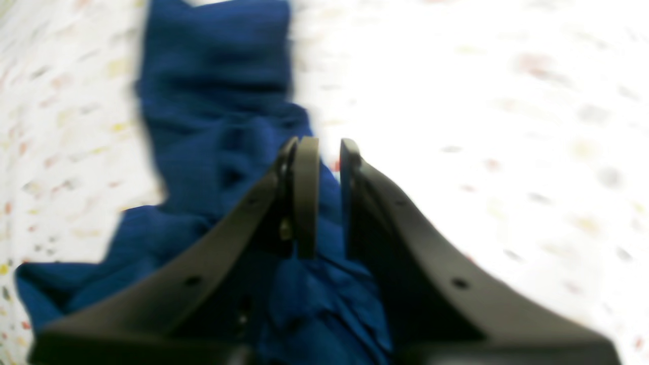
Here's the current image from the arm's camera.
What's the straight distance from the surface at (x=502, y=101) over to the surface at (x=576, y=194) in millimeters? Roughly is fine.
~68 millimetres
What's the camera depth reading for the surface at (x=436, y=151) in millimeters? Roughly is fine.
Depth: 168 millimetres.
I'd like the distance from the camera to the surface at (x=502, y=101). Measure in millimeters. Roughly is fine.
160 millimetres from the camera.
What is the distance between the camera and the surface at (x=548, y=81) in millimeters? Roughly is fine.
Around 156 millimetres.
